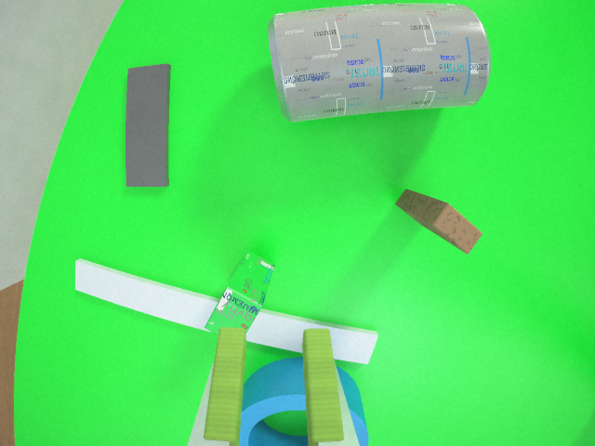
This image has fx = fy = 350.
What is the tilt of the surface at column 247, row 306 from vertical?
89 degrees

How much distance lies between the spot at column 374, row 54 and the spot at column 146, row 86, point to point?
6.3 inches

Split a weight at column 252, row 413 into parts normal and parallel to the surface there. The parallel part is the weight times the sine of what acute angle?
0 degrees

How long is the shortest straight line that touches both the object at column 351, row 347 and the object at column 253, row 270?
0.3 inches

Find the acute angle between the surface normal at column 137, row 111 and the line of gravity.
0 degrees

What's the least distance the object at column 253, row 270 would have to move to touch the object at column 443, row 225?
3.7 inches

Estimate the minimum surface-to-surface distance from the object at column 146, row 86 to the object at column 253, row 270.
2.9 inches

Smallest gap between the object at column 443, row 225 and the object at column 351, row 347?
3.4 inches

